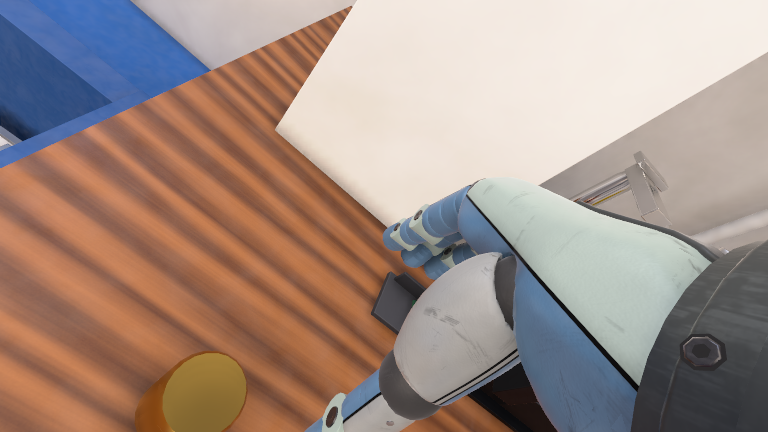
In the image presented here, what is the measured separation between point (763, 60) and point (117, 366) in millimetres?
1713

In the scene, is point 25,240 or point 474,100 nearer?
point 25,240

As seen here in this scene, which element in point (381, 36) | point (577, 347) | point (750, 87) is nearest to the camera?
point (577, 347)

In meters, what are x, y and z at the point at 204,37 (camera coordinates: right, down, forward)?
(-0.841, -0.836, 1.631)

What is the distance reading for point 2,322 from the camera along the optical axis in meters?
0.31

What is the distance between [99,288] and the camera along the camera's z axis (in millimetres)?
362

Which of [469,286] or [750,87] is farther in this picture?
[750,87]

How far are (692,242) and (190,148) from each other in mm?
560

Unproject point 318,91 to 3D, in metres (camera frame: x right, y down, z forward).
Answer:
(-0.102, -0.193, 0.541)

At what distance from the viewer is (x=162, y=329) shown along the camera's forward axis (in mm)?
378

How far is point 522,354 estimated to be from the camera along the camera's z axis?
67 mm

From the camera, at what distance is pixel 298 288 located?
0.50 metres

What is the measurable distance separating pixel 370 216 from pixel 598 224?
0.60 metres

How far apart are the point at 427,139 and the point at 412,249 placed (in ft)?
1.28

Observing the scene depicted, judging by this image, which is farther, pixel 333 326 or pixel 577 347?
pixel 333 326

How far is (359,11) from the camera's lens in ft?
1.48

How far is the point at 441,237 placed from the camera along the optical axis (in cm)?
14.7

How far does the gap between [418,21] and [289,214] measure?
329 millimetres

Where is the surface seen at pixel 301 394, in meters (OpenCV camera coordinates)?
(-0.103, 0.223, 0.435)

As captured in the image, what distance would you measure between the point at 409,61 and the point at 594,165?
4.144ft

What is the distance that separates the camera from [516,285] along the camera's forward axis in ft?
0.23

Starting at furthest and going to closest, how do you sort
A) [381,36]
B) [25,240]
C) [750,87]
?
1. [750,87]
2. [381,36]
3. [25,240]

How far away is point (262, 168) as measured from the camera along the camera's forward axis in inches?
22.07
